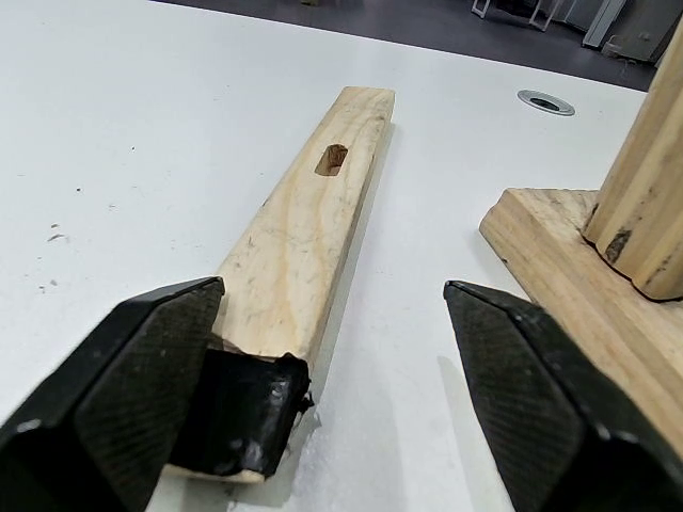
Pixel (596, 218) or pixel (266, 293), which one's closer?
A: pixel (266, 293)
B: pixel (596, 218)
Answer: A
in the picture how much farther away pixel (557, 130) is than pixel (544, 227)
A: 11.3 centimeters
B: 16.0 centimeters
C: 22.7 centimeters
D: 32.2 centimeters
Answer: B
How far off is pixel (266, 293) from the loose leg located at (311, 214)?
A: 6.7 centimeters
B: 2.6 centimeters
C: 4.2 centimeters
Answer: C
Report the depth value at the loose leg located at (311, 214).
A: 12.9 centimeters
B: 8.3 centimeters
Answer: A
